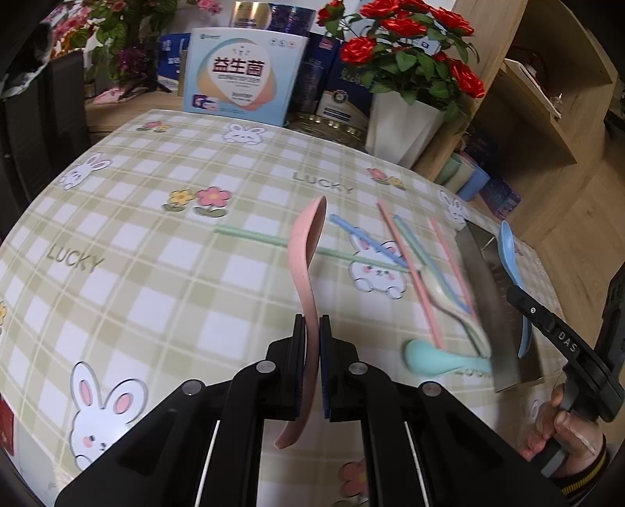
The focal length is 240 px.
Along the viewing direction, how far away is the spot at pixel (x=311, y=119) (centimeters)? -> 59.5
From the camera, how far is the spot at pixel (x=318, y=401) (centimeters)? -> 15.8
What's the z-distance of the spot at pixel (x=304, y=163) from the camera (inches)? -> 14.4
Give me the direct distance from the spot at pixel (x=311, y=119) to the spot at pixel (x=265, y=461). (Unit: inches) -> 28.1
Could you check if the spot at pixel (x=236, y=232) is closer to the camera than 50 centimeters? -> yep
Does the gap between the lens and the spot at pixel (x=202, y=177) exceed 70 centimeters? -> nope
